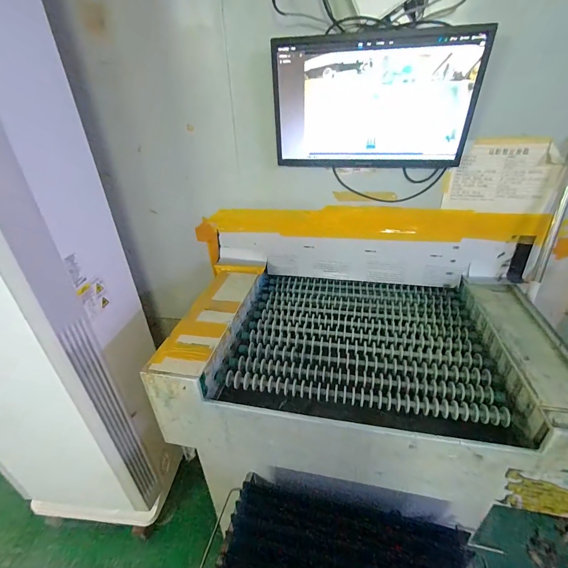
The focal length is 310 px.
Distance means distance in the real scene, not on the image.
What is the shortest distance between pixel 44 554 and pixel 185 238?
1.548 metres

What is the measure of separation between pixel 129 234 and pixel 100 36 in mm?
648

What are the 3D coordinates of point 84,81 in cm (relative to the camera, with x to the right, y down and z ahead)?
(-65.8, -66.8, 103.0)

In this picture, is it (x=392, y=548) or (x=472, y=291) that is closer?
(x=392, y=548)

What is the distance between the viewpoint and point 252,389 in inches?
31.75

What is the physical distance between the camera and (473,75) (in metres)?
0.767

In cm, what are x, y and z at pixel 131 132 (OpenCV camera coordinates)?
(-53.5, -53.3, 109.4)

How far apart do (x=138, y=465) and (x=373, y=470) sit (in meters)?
0.992

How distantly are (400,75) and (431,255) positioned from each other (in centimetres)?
57.9

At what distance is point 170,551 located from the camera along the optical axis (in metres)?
1.400

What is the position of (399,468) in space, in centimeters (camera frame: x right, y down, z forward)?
(26.1, 41.9, 70.7)

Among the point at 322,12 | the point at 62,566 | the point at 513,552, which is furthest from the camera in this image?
the point at 62,566

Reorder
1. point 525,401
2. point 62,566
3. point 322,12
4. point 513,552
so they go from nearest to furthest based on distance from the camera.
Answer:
point 525,401 < point 322,12 < point 513,552 < point 62,566

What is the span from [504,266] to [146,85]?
1356 millimetres

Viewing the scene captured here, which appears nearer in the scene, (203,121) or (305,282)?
(203,121)

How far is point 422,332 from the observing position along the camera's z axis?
38.06 inches

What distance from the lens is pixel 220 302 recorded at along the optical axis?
99.8 cm

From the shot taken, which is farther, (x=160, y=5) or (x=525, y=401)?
(x=160, y=5)

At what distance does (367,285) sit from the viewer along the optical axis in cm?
121.7

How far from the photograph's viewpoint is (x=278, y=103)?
0.890 meters

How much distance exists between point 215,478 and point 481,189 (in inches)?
47.30

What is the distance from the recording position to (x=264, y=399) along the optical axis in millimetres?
796

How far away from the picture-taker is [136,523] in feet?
4.625
